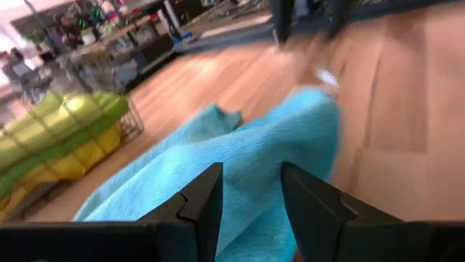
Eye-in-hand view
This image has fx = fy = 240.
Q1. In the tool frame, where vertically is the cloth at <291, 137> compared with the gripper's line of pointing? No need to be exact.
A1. 16 mm up

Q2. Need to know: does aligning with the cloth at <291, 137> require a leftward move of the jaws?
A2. No

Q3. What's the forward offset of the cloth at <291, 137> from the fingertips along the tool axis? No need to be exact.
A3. 7 mm

